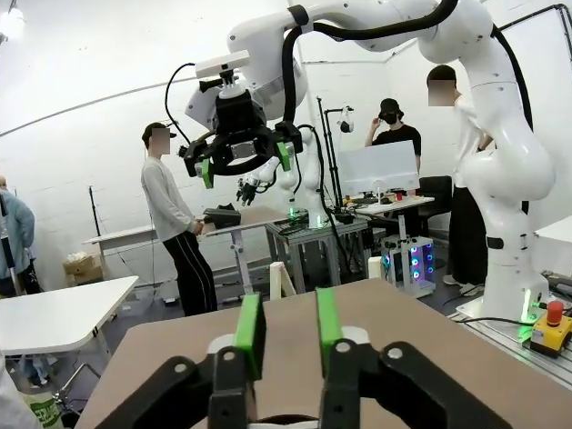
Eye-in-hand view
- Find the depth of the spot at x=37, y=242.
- 3.45 meters
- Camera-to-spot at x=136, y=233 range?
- 2.99 meters
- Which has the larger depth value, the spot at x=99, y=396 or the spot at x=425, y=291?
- The spot at x=425, y=291
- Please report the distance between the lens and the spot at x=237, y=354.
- 0.11 meters
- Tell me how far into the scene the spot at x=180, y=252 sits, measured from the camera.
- 2.38 meters
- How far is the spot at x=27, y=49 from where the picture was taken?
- 3.11 meters
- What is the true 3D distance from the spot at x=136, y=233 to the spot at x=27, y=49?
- 3.27 meters
